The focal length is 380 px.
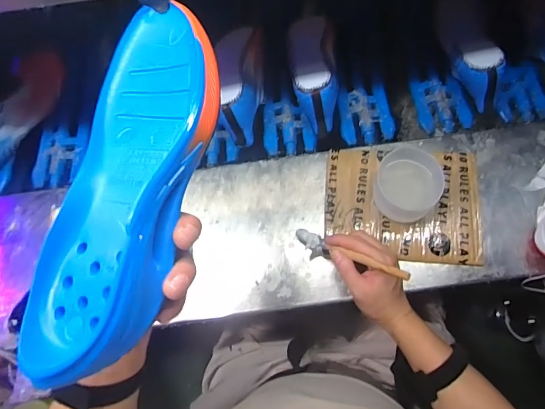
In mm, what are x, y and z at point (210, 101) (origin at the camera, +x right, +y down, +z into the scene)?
(-44, -76, 278)

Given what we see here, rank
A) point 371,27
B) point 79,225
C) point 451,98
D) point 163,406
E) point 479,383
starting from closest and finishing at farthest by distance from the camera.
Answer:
point 79,225 < point 479,383 < point 451,98 < point 371,27 < point 163,406

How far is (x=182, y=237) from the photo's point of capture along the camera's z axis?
0.866 feet

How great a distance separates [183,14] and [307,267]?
39.2 centimetres

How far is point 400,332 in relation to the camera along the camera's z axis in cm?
47.6

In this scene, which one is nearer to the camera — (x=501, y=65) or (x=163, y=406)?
(x=501, y=65)

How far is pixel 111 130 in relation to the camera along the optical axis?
0.310 metres

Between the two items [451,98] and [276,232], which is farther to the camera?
[451,98]

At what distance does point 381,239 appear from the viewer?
1.816 ft

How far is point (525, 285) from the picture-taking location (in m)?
0.548

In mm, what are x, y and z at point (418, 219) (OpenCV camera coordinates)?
(221, 23, 549)

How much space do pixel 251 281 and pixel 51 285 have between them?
333mm

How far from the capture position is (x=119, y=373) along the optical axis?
0.372 m

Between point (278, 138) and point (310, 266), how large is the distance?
0.249 meters

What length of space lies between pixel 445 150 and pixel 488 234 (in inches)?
5.84

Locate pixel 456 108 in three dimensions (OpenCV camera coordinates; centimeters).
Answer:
(34.2, -17.8, 65.2)

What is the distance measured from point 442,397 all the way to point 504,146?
0.400 metres

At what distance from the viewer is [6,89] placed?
29.20 inches

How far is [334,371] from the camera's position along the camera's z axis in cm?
52.0

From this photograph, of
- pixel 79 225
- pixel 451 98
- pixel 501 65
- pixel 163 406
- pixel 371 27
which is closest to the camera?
pixel 79 225

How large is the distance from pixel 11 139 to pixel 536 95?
986 millimetres

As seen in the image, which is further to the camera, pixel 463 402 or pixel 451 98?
pixel 451 98

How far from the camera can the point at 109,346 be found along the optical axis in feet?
0.814
